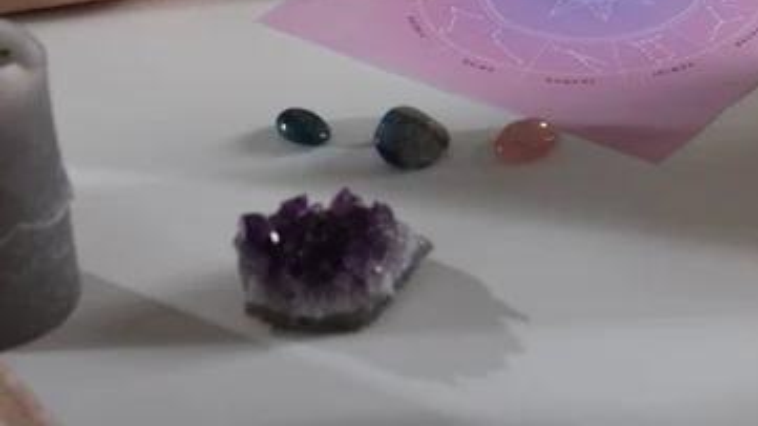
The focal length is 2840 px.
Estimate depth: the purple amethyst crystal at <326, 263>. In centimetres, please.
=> 101.0 centimeters
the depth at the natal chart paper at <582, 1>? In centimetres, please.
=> 118.7 centimeters
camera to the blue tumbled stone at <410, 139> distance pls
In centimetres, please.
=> 108.5 centimeters
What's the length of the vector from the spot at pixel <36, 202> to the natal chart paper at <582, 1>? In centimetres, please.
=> 27.5 centimeters
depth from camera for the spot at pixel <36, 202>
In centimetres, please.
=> 100.1 centimeters
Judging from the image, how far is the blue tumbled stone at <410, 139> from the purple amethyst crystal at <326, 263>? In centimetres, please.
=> 8.8 centimeters
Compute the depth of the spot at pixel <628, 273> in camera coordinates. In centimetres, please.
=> 103.2 centimeters
